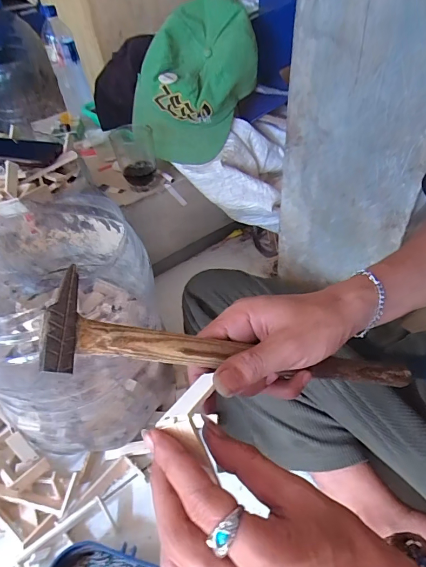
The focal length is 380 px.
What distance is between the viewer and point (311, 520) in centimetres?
19.5

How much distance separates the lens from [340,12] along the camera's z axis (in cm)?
41.2

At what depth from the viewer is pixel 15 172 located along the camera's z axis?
20.65 inches

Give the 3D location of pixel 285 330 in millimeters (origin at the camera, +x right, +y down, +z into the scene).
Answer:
(51, 33, 266)

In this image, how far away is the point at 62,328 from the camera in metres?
0.209

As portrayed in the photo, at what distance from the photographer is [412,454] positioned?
15.34 inches

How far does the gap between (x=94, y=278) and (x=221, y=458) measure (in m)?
0.426

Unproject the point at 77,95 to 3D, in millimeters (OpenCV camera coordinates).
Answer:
(-290, -400, 803)

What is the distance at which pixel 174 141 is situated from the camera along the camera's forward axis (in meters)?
0.654

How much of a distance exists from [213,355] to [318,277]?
17.55 inches

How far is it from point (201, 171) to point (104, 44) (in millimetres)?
656

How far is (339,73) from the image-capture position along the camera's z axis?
44.4 cm

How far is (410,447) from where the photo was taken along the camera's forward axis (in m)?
0.392

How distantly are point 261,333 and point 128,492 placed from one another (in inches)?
14.80

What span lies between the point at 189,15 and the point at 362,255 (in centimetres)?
45.6

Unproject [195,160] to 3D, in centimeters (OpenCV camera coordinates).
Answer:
(-3.3, -23.3, 71.0)

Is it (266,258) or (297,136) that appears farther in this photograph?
(266,258)

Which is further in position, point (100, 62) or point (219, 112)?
point (100, 62)

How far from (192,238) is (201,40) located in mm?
344

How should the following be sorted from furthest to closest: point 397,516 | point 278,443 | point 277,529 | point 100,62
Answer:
1. point 100,62
2. point 278,443
3. point 397,516
4. point 277,529

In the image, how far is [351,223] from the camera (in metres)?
0.536

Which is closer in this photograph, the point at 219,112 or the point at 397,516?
the point at 397,516

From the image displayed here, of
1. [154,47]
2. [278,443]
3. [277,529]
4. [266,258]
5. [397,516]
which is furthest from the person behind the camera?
[266,258]
